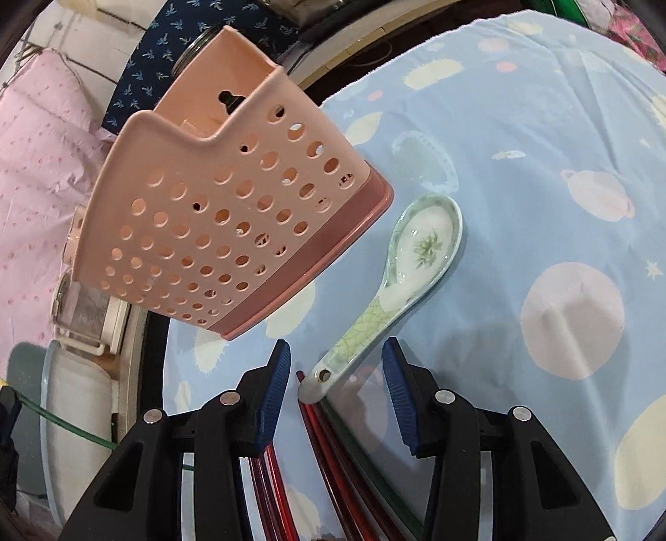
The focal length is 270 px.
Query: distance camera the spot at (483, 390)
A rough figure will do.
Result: ~9 centimeters
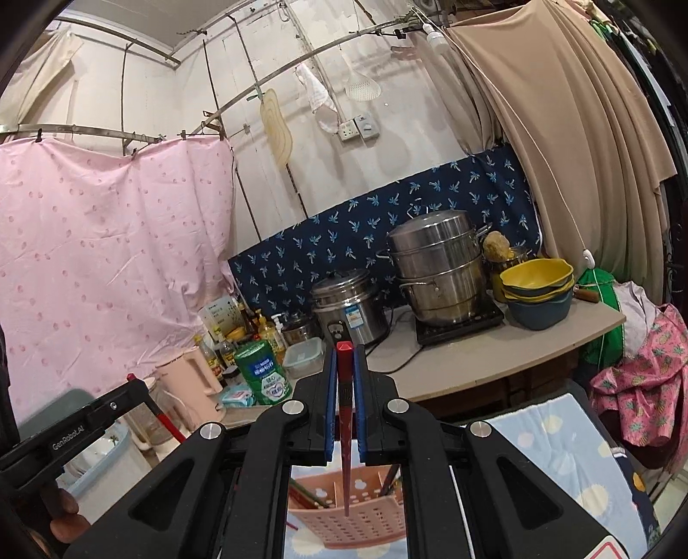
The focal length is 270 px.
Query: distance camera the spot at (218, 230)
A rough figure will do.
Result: ~118 centimeters
